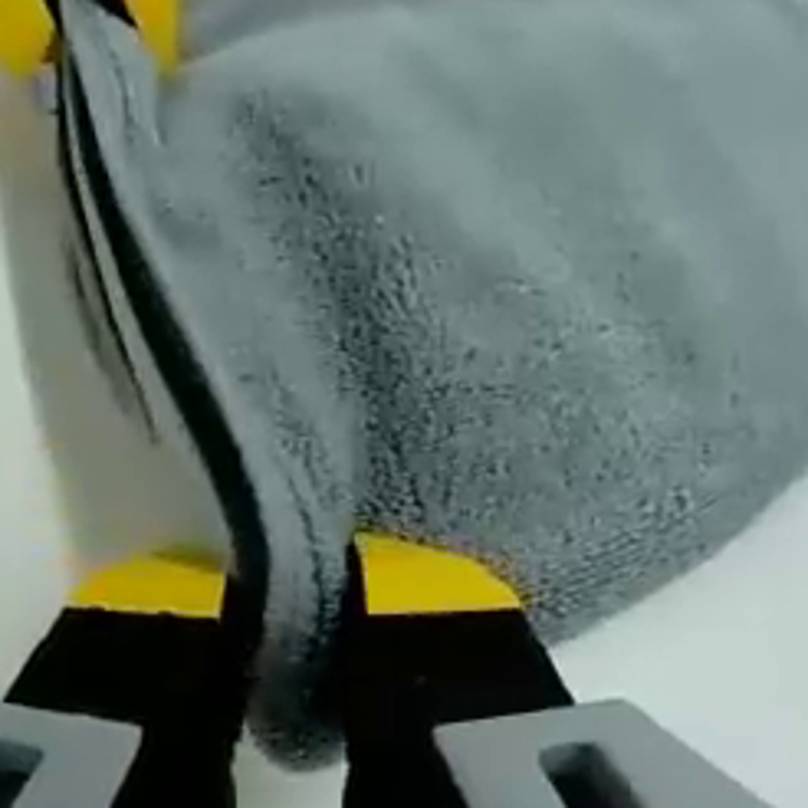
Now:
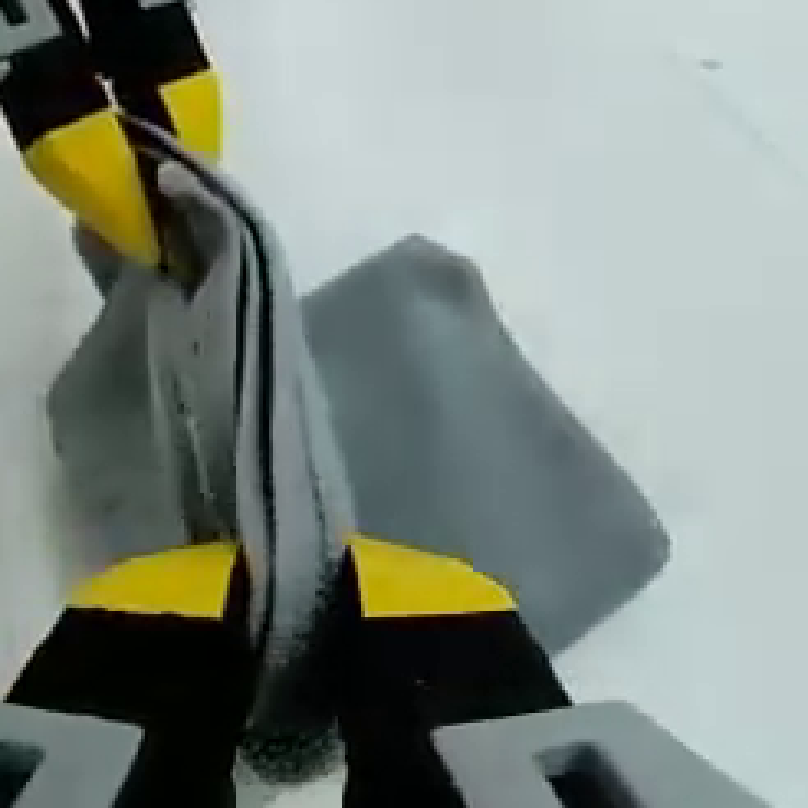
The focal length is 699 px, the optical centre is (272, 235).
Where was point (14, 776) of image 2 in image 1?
on the gripper
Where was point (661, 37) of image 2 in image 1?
out of view
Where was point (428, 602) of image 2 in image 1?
on the gripper
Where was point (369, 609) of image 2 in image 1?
on the gripper
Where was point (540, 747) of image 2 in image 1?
on the gripper
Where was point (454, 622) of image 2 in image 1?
on the gripper
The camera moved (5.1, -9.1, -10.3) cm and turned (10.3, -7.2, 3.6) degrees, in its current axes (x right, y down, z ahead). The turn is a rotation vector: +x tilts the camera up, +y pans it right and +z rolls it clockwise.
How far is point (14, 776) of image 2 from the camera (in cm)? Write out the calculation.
Same point in image 1: it moves with the camera, so can't triangulate
Depth: about 5.0 cm
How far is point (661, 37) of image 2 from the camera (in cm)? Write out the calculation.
Same point in image 1: out of view, so can't triangulate
Depth: about 49.6 cm
